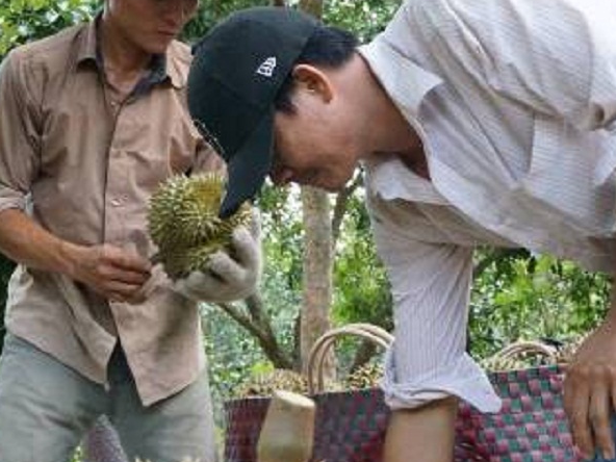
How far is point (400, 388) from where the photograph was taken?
2.30 meters

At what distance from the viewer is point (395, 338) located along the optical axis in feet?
7.75

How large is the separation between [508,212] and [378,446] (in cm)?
73

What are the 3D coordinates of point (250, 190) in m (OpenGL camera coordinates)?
(-0.08, 0.06, -2.01)

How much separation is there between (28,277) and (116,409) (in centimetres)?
37

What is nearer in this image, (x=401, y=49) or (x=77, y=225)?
(x=401, y=49)

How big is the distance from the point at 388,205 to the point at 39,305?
1.18 metres

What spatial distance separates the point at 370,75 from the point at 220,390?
32.5 feet

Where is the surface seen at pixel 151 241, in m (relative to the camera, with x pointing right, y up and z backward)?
(-0.35, -0.02, -3.21)

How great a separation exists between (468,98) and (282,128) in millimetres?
277

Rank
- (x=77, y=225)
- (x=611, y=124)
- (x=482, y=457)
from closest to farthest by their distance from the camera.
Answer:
(x=611, y=124) → (x=482, y=457) → (x=77, y=225)

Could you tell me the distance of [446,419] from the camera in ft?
7.70

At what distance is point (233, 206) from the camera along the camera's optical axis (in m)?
2.02

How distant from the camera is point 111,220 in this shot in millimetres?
3206

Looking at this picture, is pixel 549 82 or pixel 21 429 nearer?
pixel 549 82

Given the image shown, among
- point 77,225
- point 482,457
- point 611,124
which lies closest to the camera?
point 611,124

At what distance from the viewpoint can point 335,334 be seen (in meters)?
3.00

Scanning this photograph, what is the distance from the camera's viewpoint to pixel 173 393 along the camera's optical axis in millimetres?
3230

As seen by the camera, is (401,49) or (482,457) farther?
(482,457)

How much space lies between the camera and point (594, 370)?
6.86 ft

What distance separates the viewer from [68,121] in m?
3.22

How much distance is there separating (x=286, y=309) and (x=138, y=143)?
1009cm

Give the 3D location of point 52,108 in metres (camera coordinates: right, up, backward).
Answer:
(-0.58, 0.28, -3.21)
